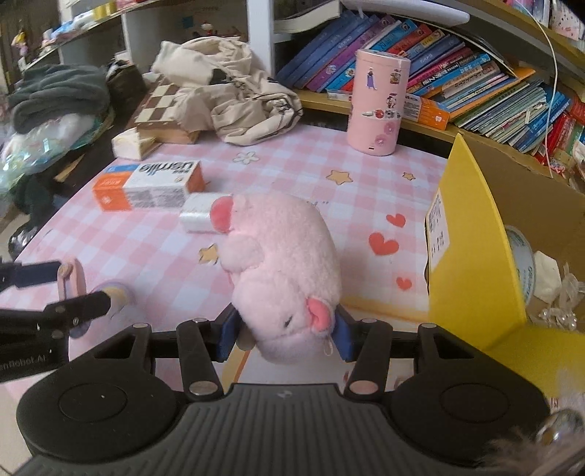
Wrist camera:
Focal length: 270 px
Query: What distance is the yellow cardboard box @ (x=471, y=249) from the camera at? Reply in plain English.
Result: The yellow cardboard box @ (x=471, y=249) is at a depth of 16.2 cm.
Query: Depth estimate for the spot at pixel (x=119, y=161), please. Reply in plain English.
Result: By my estimate, the spot at pixel (x=119, y=161) is 41.1 cm from the camera.
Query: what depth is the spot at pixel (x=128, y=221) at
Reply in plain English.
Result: The distance from the camera to the spot at pixel (x=128, y=221) is 30.2 cm.
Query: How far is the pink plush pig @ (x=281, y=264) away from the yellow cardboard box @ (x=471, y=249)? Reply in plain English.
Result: Between the pink plush pig @ (x=281, y=264) and the yellow cardboard box @ (x=471, y=249), the distance is 14.1 cm.
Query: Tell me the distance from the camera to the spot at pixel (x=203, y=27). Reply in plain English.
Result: The spot at pixel (x=203, y=27) sits 44.4 cm from the camera.
